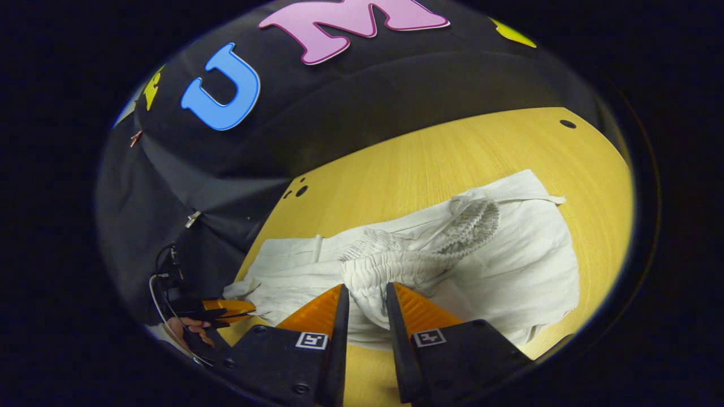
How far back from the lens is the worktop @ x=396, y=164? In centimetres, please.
Its depth is about 44.7 cm.

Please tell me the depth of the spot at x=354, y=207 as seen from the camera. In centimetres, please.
About 41.0 cm from the camera.

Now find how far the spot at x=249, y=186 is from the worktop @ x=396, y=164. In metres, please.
That's roughly 0.718 m.

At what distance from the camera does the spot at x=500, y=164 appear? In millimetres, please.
It's about 265 mm away.

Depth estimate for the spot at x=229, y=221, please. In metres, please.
That's 0.802 m.

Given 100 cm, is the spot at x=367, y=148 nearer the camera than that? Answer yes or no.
Yes.

